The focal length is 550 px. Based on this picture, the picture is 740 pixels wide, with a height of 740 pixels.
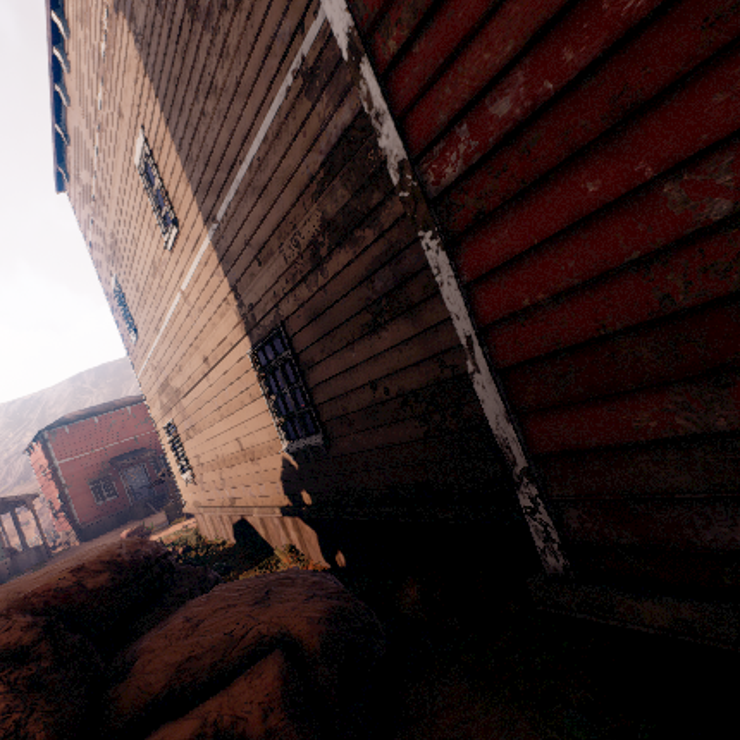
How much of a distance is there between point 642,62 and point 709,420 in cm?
115

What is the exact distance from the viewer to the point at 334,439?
20.8ft

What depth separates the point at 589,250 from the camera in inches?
81.8

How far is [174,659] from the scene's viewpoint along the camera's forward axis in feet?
11.7

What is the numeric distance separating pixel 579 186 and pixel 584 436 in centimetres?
98

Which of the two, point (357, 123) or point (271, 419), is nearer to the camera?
point (357, 123)

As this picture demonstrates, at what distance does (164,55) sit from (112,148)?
4.04 meters

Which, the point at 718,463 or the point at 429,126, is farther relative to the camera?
the point at 429,126

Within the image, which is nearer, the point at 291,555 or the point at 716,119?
the point at 716,119

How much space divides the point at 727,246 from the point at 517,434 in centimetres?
118

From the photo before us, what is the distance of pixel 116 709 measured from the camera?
3125mm

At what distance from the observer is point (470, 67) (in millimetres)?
2261

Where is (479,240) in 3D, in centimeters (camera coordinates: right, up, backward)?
(48, 57, -249)

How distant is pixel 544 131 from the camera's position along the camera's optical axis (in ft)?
6.85

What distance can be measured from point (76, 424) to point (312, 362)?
32.0 metres

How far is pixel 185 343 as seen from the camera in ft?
33.9

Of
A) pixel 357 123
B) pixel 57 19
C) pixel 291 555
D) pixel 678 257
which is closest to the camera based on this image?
pixel 678 257

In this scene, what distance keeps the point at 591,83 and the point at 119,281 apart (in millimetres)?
13691

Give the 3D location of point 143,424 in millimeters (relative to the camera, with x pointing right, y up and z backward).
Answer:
(-14951, -3579, -35300)

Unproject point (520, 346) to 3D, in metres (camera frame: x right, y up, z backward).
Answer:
(0.65, 0.10, -2.47)

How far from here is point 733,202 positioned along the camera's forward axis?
167 cm

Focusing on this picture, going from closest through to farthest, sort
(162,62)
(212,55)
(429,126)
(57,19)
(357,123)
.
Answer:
(429,126) < (357,123) < (212,55) < (162,62) < (57,19)

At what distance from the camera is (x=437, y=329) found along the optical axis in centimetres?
431
